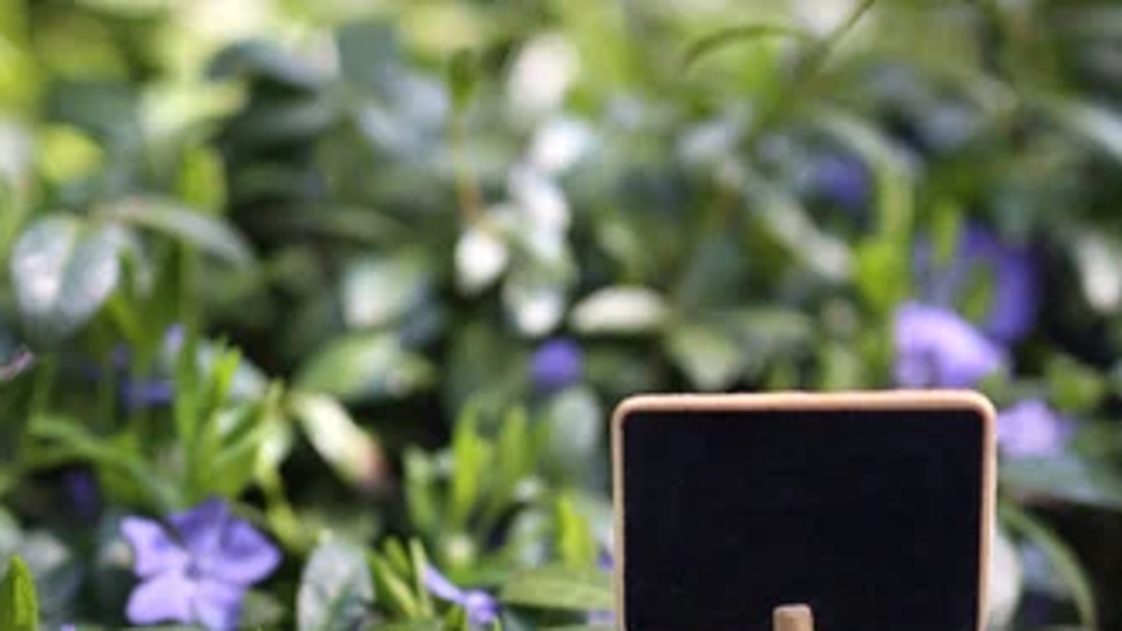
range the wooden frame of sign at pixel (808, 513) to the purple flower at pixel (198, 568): 15 centimetres
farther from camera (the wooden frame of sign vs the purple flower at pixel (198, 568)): the purple flower
